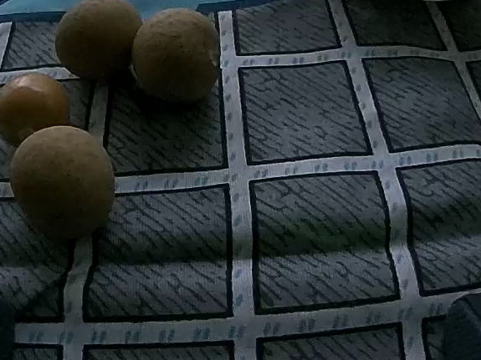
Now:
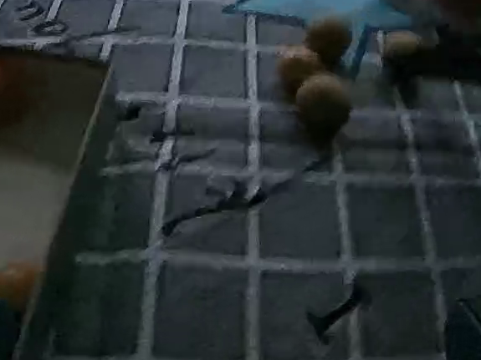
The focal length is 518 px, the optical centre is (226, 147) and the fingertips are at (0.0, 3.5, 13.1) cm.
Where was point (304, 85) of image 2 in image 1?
[19, 151]
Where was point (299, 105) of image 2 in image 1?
[13, 187]
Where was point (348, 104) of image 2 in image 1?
[93, 180]
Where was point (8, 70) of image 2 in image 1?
out of view
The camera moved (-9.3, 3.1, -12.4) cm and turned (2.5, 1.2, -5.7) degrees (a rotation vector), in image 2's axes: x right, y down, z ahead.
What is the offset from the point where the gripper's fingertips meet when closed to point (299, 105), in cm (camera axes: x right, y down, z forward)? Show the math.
Same point in image 1: (13, 187)
Lens distortion: noticeable, but triangulation still works here
Corrected for the turn = (13, 187) rotated by (-2.5, -1.2, 5.7) degrees = (-5, 188)
Shift in x = -5 − 299 = -304 px
Pixels from centre = -5 − 226 = -231 px
Depth = (focal length × move right − pixels from centre × move ahead) / shift = (518 × (-9.3) − (-231) × (-12.4)) / (-304) = (-4817.4 − 2864.4) / (-304) = -7681.8 / (-304) = 25.3 cm
Right of the camera = (x − centre x) × depth / focal length = (299 − 226) × 25.3 / 518 = 3.6 cm
Down from the camera = (y − centre y) × depth / focal length = (105 − 147) × 25.3 / 518 = -2.1 cm
From the fingertips = (right, down, depth) − fingertips = (3.6, -2.1, 25.3) − (0.0, 3.5, 13.1) = (3.6, -5.6, 12.2) cm
If I closed now, would that point be between the fingertips? no
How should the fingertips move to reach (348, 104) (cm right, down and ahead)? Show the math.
Same point in image 1: (93, 180)
Lens distortion: small
Corrected for the turn = (93, 180) rotated by (-2.5, -1.2, 5.7) degrees = (77, 189)
Shift in x = 77 − 348 = -271 px
Pixels from centre = 77 − 226 = -149 px
Depth = (focal length × move right − pixels from centre × move ahead) / shift = (518 × (-9.3) − (-149) × (-12.4)) / (-271) = (-4817.4 − 1847.6) / (-271) = -6665 / (-271) = 24.6 cm
Right of the camera = (x − centre x) × depth / focal length = (348 − 226) × 24.6 / 518 = 5.8 cm
Down from the camera = (y − centre y) × depth / focal length = (104 − 147) × 24.6 / 518 = -2.0 cm
From the fingertips = (right, down, depth) − fingertips = (5.8, -2.0, 24.6) − (0.0, 3.5, 13.1) = (5.8, -5.5, 11.5) cm
If I closed now, would that point be between the fingertips? no
